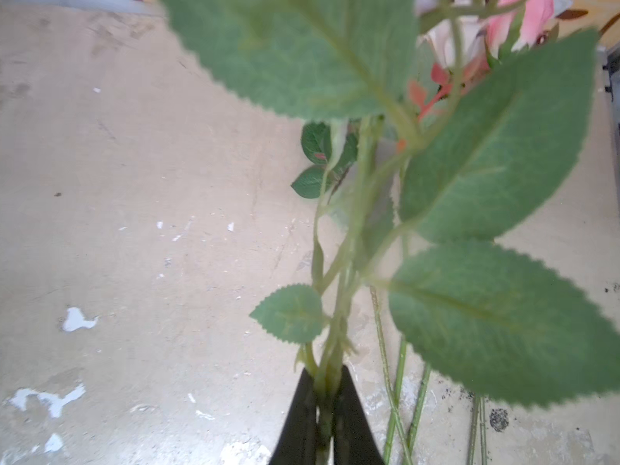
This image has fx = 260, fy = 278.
> Along the viewing direction, how far away is pixel (96, 155)?
11.3 inches
> Find the distance between pixel (17, 281) and the camera.
10.5 inches
> What is the distance between the camera and pixel (146, 185)?
11.1 inches
> From the camera, how far is pixel (507, 409)?
9.3 inches
> what is distance between pixel (96, 155) and pixel (139, 391)
8.9 inches
